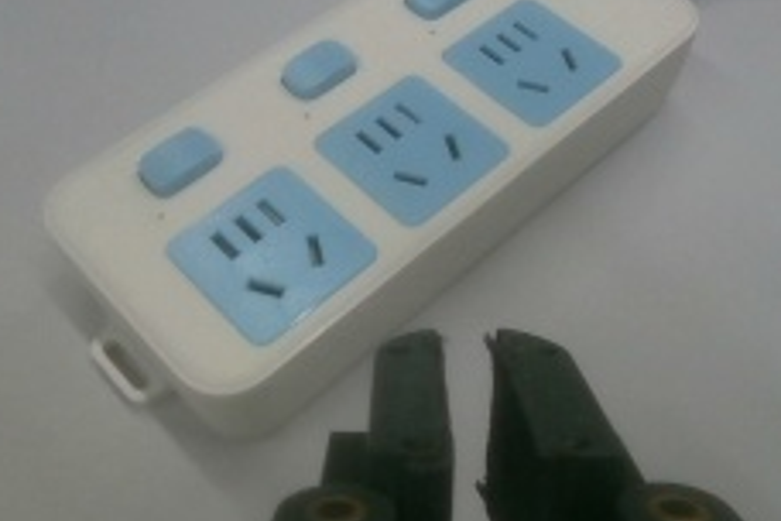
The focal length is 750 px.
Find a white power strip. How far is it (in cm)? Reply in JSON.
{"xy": [272, 224], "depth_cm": 16.4}
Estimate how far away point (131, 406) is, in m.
0.176
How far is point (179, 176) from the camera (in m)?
0.166
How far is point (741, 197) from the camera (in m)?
0.208
